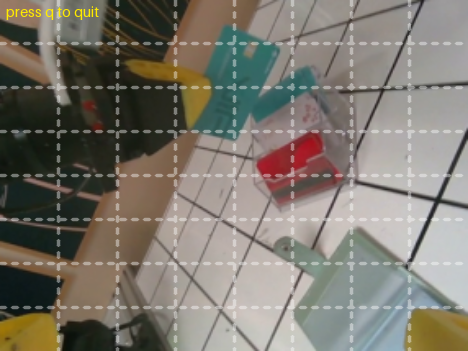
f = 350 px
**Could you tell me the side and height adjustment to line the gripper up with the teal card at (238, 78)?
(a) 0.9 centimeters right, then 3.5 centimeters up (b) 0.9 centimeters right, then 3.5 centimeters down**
a

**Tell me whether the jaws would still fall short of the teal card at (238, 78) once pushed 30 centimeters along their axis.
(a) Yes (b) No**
b

